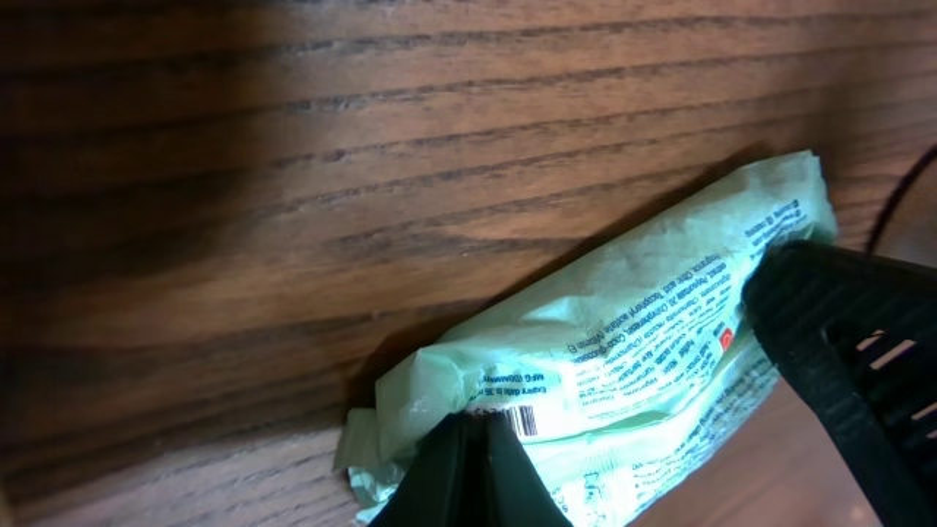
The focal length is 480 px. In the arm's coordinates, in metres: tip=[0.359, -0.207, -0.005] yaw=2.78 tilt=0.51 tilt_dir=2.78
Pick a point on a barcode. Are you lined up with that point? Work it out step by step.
Barcode: at (519, 415)
Spot straight below the gripper: (446, 407)
Error right in the image ≈ 0.007 m
Error up in the image ≈ 0.009 m
Image right, in the arm's axes = (cos(yaw), sin(yaw)) = (cos(2.78), sin(2.78)) = (-0.935, 0.354)
Image up, in the arm's axes = (-sin(yaw), cos(yaw)) = (-0.354, -0.935)
Move = error right × image right + error up × image up = 0.007 × (-0.935, 0.354) + 0.009 × (-0.354, -0.935) = (-0.010, -0.006) m
Goal = tip + move = (0.359, -0.207) + (-0.010, -0.006) = (0.349, -0.213) m
Length of the move = √((-0.010)² + (-0.006)²) = 0.012 m
Lined up (within 0.02 m)? 0.012 < 0.02, so yes
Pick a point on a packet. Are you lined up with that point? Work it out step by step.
Packet: at (617, 360)
Spot straight below the gripper: (446, 407)
Error right in the image ≈ 0.027 m
Error up in the image ≈ 0.017 m
Image right, in the arm's axes = (cos(yaw), sin(yaw)) = (cos(2.78), sin(2.78)) = (-0.935, 0.354)
Image up, in the arm's axes = (-sin(yaw), cos(yaw)) = (-0.354, -0.935)
Move = error right × image right + error up × image up = 0.027 × (-0.935, 0.354) + 0.017 × (-0.354, -0.935) = (-0.031, -0.006) m
Goal = tip + move = (0.359, -0.207) + (-0.031, -0.006) = (0.328, -0.213) m
Length of the move = √((-0.031)² + (-0.006)²) = 0.032 m
Lined up (within 0.02 m)? 0.032 ≥ 0.02, so no
